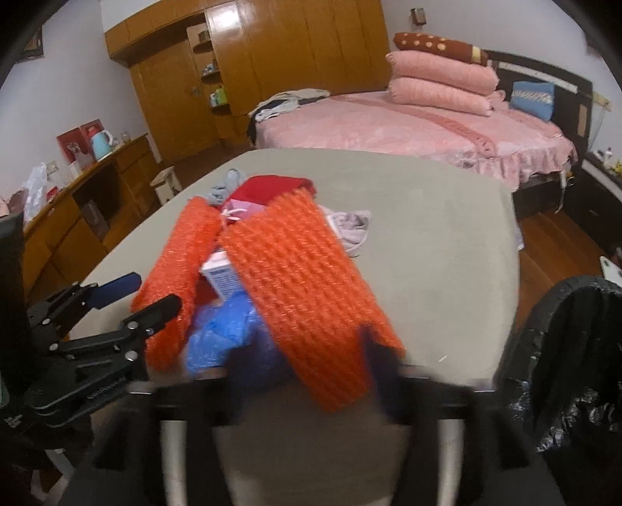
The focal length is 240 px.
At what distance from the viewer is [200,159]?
8.883 ft

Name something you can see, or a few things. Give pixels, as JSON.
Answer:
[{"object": "bin bag", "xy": [575, 350]}]

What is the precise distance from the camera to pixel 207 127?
2820 mm

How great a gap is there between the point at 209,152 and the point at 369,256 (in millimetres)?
3398

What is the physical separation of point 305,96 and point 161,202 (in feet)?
4.868

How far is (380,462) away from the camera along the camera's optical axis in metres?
0.097

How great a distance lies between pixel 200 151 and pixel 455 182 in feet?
12.225

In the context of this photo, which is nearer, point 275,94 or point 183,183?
point 183,183

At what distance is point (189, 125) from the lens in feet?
8.893

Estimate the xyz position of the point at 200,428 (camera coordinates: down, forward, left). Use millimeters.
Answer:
(47, 51, 32)

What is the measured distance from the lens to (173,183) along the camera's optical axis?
1774 mm

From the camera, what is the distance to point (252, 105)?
243.2 cm

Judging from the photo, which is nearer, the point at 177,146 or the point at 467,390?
the point at 467,390

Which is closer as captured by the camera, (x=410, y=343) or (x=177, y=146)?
(x=410, y=343)

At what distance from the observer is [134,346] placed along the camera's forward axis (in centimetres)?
10.0

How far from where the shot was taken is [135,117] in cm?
215.2

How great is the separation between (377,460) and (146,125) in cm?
408.8

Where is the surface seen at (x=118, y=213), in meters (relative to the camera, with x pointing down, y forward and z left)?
(-0.383, 1.288, 1.400)
